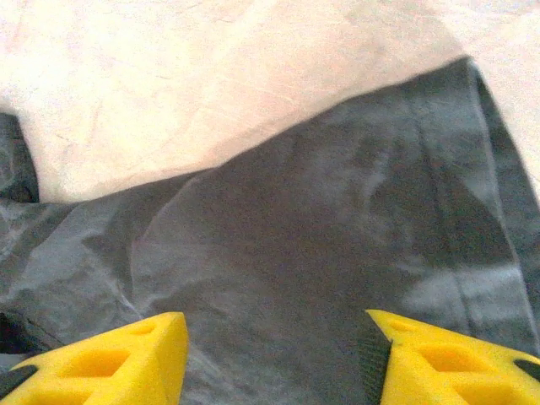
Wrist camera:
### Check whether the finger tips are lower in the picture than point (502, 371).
no

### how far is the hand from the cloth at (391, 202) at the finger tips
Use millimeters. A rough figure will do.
98mm

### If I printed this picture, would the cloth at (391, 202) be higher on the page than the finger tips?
yes

